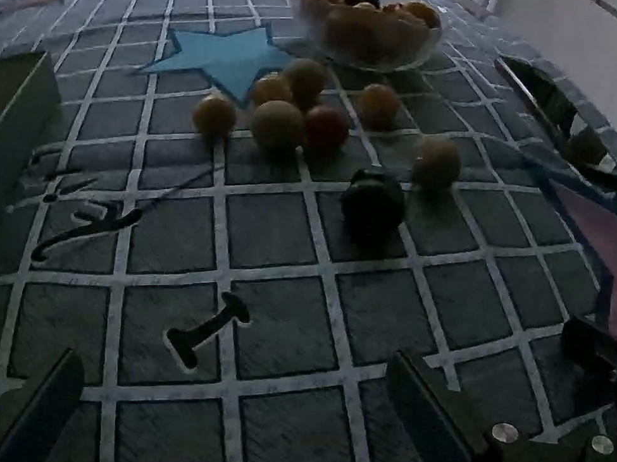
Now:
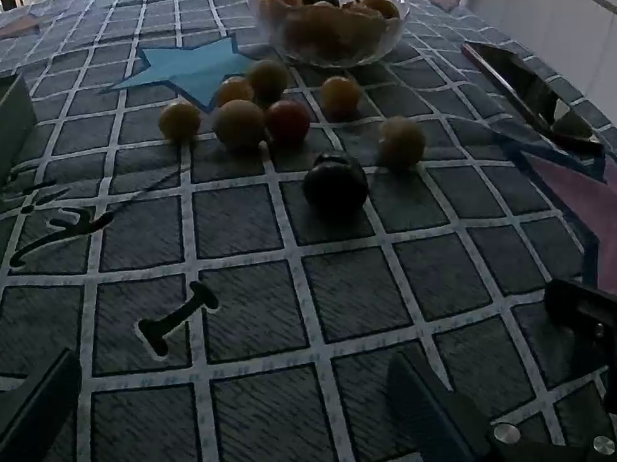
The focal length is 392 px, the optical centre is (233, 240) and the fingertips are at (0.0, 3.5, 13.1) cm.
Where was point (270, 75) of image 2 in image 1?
[310, 77]
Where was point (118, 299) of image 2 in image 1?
[146, 304]
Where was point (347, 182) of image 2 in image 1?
[385, 201]
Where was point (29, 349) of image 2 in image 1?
[51, 352]
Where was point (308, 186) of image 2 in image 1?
[346, 201]
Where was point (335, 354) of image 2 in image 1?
[362, 377]
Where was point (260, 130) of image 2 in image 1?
[298, 135]
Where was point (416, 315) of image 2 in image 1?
[441, 343]
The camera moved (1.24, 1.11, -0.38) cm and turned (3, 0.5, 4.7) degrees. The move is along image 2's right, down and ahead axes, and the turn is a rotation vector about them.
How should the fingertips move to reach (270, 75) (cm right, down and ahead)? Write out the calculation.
In image 1: (310, 77)
Lens distortion: too large to triangulate
Depth ≈ 21.6 cm
Right of the camera ≈ 2.2 cm
Down from the camera ≈ -9.8 cm
Offset = (right, down, depth) - fingertips = (2.2, -9.8, 21.6) - (0.0, 3.5, 13.1) = (2.2, -13.3, 8.5) cm
Between the fingers? no
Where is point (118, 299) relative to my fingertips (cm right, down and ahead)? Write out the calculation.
In image 1: (146, 304)
Lens distortion: small
Corrected for the turn = (146, 304) rotated by (-3, -0.5, -4.7) degrees = (148, 333)
Disparity in y = 333 - 299 = 34 px
Pixels from centre = 333 - 240 = 93 px
Depth = (focal length · move down - pixels from centre · move ahead) / disparity = (392 · 1.11 - 93 · (-0.38)) / 34 = (435.12 - (-35.34)) / 34 = 470.46 / 34 = 13.8 cm
Right of the camera ≈ -4.2 cm
Down from the camera ≈ 2.1 cm
Offset = (right, down, depth) - fingertips = (-4.2, 2.1, 13.8) - (0.0, 3.5, 13.1) = (-4.2, -1.4, 0.7) cm
Between the fingers? maybe
